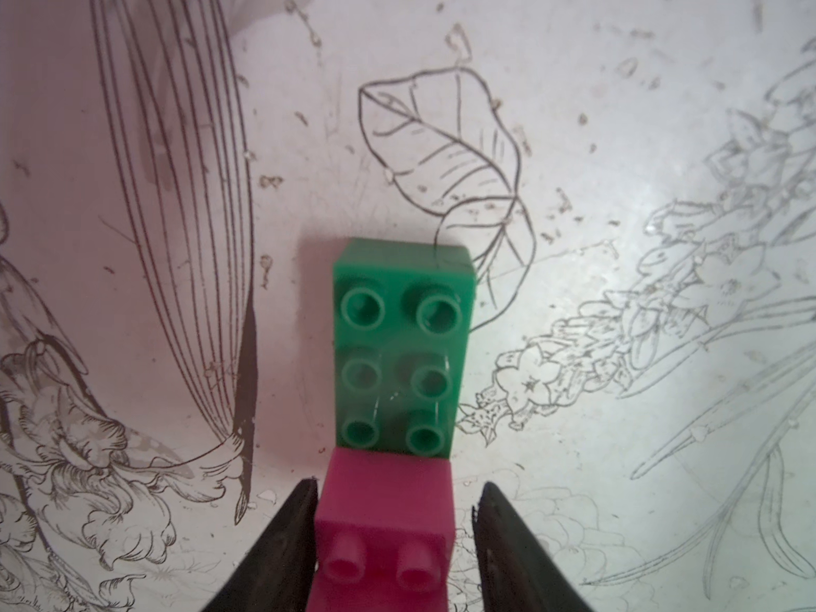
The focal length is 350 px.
Along its own axes, the gripper should go toward the green brick at (403, 345) by 0.1 centimetres right and 4.2 centimetres up.
Seen from the wrist camera, the pink brick at (383, 518) is offset from the fingertips by 0.4 centimetres left.
To be level with the green brick at (403, 345), the gripper must still advance 0.8 centimetres.
